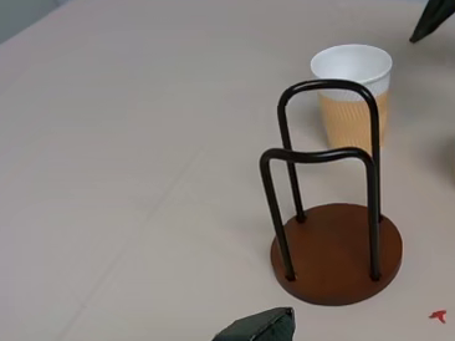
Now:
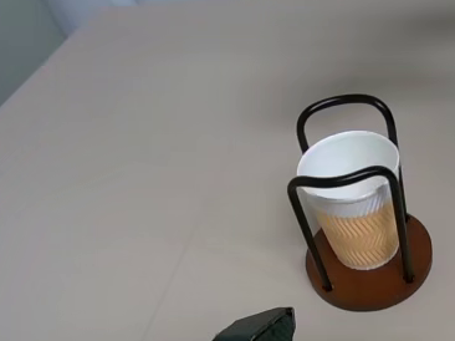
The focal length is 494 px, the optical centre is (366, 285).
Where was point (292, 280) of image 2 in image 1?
[256, 268]
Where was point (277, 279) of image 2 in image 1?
[239, 264]
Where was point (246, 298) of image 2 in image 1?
[203, 279]
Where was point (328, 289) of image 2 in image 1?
[291, 279]
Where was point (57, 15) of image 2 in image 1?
out of view
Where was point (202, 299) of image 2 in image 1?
[156, 274]
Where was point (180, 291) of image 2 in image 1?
[136, 264]
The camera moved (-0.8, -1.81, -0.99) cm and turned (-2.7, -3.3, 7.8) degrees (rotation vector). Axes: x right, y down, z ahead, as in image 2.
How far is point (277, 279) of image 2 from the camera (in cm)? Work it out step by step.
In image 1: (239, 264)
Lens distortion: small
Without the rotation = (239, 264) rotated by (2.7, 3.3, -7.8) degrees = (265, 256)
Parallax in y = 256 − 279 = -23 px
Pixels from centre = 256 − 285 = -29 px
Depth = (focal length × move down − pixels from centre × move ahead) / parallax = (494 × (-1.81) − (-29) × (-0.99)) / (-23) = (-894.14 − 28.71) / (-23) = -922.85 / (-23) = 40.1 cm
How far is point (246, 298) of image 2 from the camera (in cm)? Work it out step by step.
In image 1: (203, 279)
Lens distortion: small
Without the rotation = (203, 279) rotated by (2.7, 3.3, -7.8) degrees = (233, 276)
Parallax in y = 276 − 298 = -22 px
Pixels from centre = 276 − 285 = -9 px
Depth = (focal length × move down − pixels from centre × move ahead) / parallax = (494 × (-1.81) − (-9) × (-0.99)) / (-22) = (-894.14 − 8.91) / (-22) = -903.05 / (-22) = 41.0 cm
